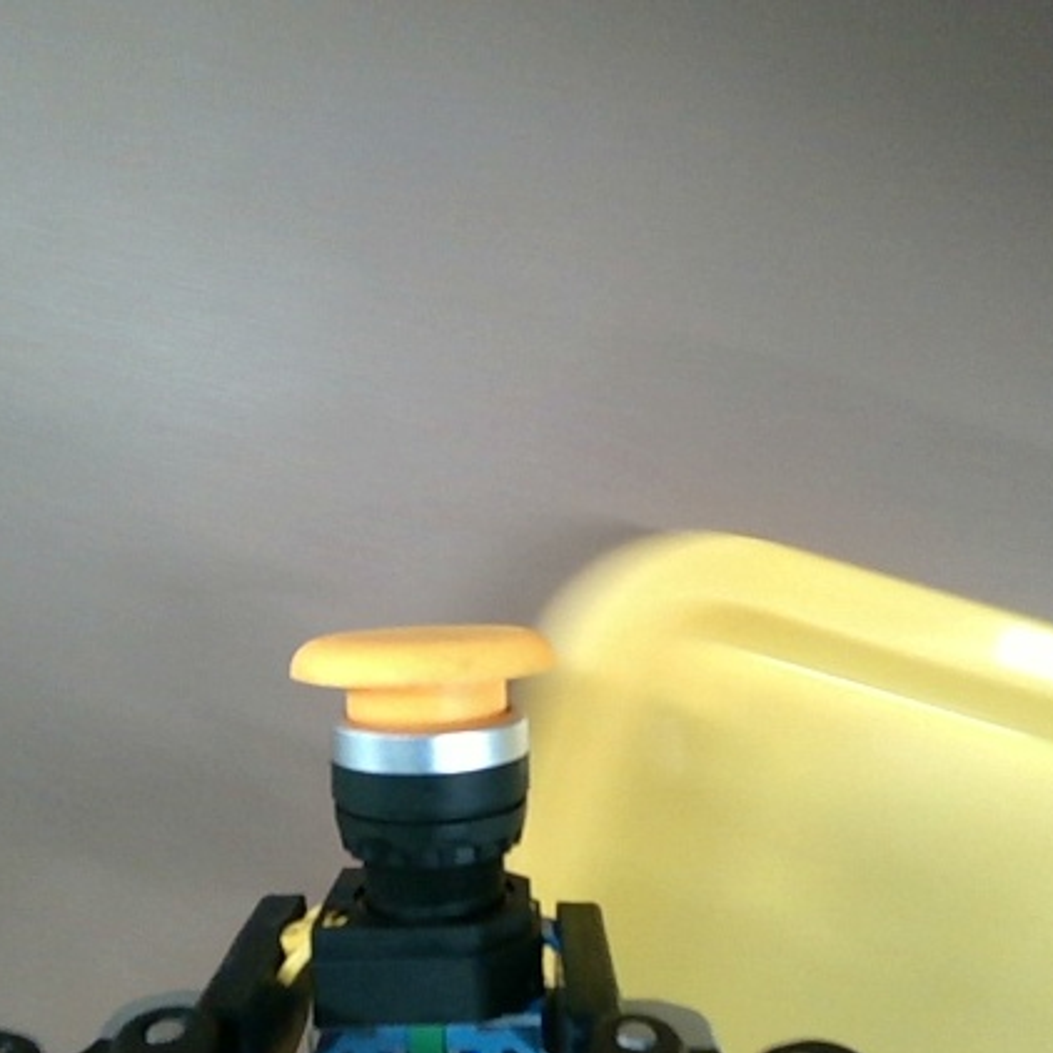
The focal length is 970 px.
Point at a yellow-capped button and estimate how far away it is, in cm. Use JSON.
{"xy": [437, 674], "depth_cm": 13.4}
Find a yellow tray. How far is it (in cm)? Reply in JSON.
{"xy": [966, 842], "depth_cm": 23.0}
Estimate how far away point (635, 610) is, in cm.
20.8
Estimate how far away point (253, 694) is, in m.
0.235
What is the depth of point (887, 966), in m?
0.232
